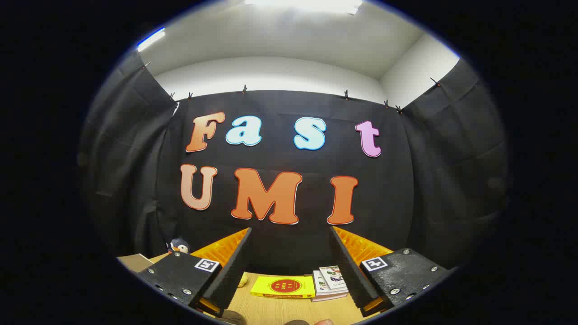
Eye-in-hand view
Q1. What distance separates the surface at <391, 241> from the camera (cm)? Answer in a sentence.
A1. Along the camera's viewing axis, the surface at <391, 241> is 71.5cm out.

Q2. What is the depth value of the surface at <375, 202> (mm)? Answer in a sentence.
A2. The surface at <375, 202> has a depth from the camera of 790mm.

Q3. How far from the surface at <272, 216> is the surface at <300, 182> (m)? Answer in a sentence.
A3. distance from the surface at <300, 182> to the surface at <272, 216> is roughly 0.265m

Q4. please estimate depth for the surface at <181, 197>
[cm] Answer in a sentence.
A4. In camera coordinates, the surface at <181, 197> has a depth of 78.5cm.

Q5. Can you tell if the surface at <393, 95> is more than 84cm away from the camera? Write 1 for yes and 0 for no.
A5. 1

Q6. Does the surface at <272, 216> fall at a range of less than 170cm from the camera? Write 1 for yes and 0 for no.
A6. 1

